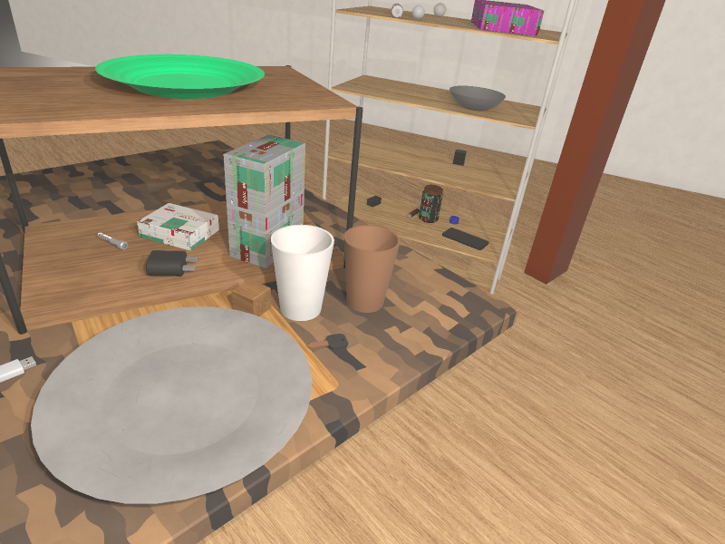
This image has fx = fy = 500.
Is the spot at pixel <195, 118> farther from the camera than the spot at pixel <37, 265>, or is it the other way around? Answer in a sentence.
The spot at pixel <37, 265> is further away.
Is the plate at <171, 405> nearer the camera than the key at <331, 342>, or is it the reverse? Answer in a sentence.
That's the plate.
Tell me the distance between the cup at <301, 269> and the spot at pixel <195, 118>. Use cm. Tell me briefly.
Estimated: 19.9 cm.
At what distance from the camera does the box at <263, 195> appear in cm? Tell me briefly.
63.8 cm, roughly.
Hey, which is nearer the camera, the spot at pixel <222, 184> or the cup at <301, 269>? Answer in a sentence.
The cup at <301, 269> is nearer the lens.
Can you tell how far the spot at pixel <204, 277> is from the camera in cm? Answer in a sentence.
The camera is 66.6 cm from the spot at pixel <204, 277>.
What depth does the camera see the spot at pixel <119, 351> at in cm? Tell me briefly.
Approximately 53.9 cm.
